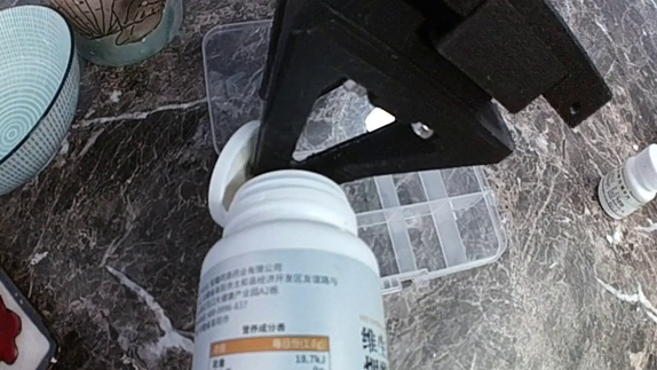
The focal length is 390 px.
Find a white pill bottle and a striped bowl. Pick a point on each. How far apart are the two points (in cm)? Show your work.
White pill bottle: at (292, 369), depth ≈ 6.9 cm
Striped bowl: at (1, 86), depth ≈ 18.4 cm
Gap in the image plane ≈ 19.2 cm
Depth gap = 18.4 − 6.9 = 11.5 cm
Straight-line distance = √(gap in the image plane² + depth gap²) = √(19.2² + 11.5²) = 22.4 cm
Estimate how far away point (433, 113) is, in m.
0.081
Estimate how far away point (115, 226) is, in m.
0.180
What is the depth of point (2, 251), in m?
0.171
